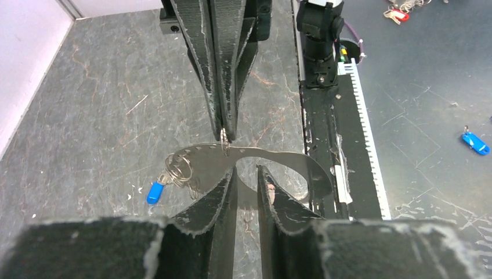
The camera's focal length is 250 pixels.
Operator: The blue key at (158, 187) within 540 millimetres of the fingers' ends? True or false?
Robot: True.
